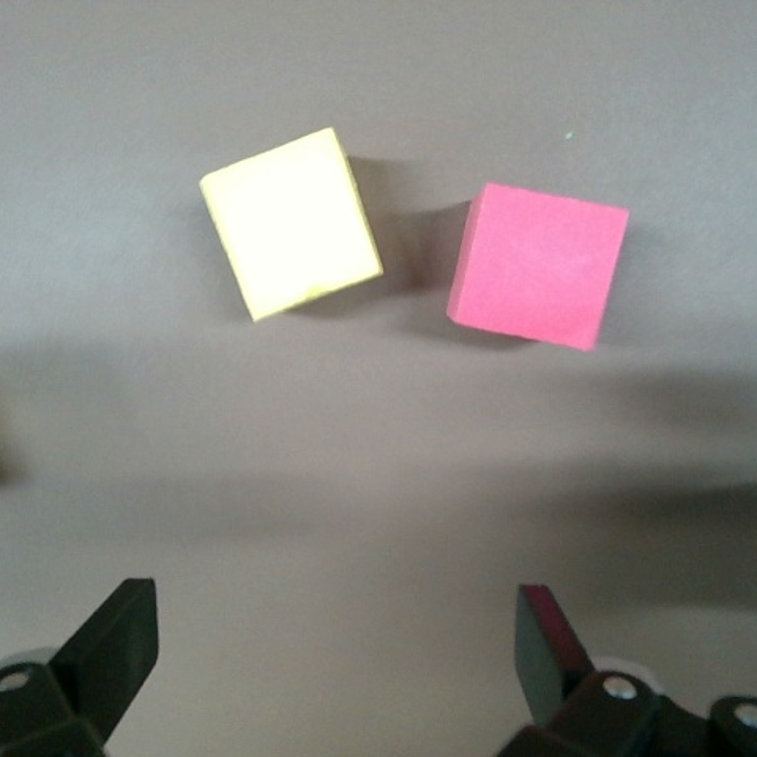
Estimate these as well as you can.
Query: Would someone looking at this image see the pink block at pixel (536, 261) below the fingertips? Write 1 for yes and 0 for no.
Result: 0
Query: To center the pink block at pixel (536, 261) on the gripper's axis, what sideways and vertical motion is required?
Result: 7.8 cm right; 10.6 cm up
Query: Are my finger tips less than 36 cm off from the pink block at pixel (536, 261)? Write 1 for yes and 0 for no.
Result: 1
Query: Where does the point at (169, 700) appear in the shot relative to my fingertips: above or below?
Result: below
